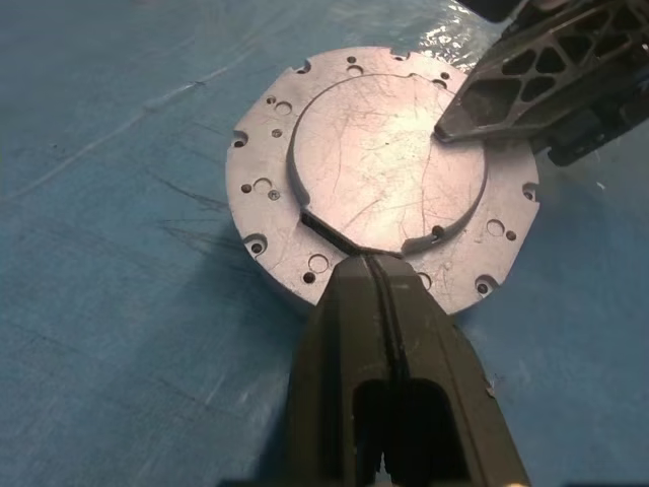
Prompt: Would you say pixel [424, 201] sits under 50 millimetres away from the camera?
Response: no

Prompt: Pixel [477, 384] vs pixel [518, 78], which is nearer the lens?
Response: pixel [477, 384]

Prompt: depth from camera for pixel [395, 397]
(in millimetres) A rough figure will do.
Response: 61

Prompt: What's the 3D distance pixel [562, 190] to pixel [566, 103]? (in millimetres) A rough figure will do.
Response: 81

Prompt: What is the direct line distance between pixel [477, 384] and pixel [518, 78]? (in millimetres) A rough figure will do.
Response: 97

